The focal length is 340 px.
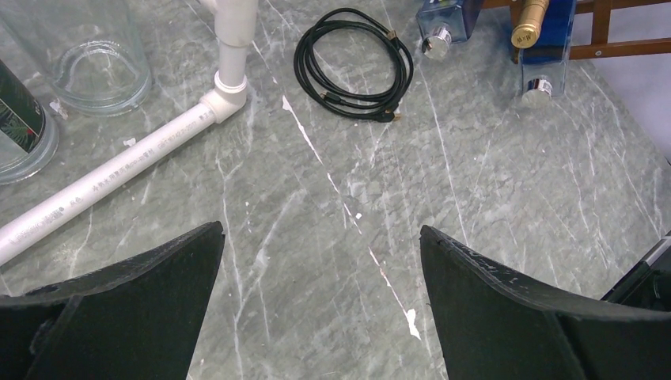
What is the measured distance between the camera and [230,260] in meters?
0.348

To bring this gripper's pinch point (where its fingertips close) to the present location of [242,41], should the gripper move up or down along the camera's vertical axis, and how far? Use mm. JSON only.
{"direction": "up", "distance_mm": 148}

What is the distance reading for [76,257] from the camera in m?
0.310

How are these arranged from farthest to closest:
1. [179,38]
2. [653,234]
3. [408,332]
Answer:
[653,234] > [179,38] > [408,332]

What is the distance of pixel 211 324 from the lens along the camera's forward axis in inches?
12.75

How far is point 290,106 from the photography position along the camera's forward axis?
0.426 metres

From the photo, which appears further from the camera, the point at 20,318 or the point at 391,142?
the point at 391,142

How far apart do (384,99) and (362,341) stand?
0.305 metres

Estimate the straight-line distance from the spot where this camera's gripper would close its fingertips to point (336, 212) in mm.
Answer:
248

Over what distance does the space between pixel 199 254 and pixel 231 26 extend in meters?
0.223

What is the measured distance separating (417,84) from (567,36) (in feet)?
0.685

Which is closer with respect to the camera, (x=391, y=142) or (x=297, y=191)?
(x=297, y=191)

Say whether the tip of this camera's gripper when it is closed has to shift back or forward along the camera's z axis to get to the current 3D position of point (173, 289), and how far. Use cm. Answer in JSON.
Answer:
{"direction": "back", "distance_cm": 4.5}

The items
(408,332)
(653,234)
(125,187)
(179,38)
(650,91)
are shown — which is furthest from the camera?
(650,91)

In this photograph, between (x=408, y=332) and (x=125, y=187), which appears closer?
(x=125, y=187)

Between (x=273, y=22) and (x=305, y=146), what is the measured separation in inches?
7.39

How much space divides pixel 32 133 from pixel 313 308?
30.1 centimetres

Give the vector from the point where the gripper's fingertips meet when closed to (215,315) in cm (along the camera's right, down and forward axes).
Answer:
(-10.8, 10.1, 17.8)

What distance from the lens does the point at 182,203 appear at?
1.156ft

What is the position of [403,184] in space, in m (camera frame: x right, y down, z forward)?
(0.087, -0.010, 0.435)

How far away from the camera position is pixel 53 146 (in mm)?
327

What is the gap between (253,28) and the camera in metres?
0.291

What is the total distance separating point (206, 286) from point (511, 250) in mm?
428

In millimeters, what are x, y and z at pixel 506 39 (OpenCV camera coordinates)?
(302, -269, 595)

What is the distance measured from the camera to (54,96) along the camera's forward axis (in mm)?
350

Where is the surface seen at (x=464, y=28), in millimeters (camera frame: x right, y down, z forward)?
(165, -208, 431)

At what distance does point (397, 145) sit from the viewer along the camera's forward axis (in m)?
0.452
